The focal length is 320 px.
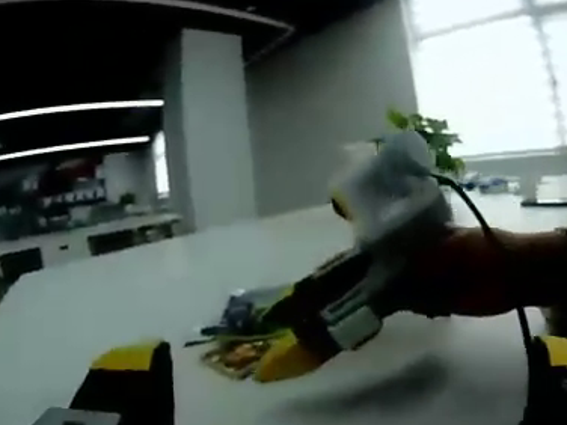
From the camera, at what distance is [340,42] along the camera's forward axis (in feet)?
9.727

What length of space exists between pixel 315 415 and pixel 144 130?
571.7 cm

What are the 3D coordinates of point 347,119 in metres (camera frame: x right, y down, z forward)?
(0.621, -0.924, 3.052)

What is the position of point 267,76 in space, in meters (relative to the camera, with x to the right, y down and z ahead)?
(-0.254, -1.740, 3.874)

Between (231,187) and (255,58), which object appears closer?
(231,187)

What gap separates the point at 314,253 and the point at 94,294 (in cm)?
45.7

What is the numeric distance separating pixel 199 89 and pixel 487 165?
2666 millimetres

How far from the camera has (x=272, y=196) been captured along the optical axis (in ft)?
13.461

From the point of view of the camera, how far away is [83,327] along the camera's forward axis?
0.377m

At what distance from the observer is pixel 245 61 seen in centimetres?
400.7

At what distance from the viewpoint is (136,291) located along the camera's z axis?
53.7cm

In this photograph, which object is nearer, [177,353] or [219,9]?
[177,353]

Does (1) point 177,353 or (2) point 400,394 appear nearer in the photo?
(2) point 400,394

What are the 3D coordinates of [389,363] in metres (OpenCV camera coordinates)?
(0.082, 0.126, 0.233)

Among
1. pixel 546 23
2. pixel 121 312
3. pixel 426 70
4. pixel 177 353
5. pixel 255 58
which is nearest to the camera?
pixel 177 353

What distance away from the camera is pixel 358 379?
22.2cm

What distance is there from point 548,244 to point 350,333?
0.153m

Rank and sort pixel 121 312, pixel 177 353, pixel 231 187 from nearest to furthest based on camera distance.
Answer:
pixel 177 353 → pixel 121 312 → pixel 231 187

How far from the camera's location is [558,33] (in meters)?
1.425

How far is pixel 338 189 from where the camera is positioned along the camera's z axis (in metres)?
0.224

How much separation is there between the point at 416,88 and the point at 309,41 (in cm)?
148.2

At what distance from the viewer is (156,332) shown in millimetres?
358

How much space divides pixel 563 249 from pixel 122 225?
2.784 meters
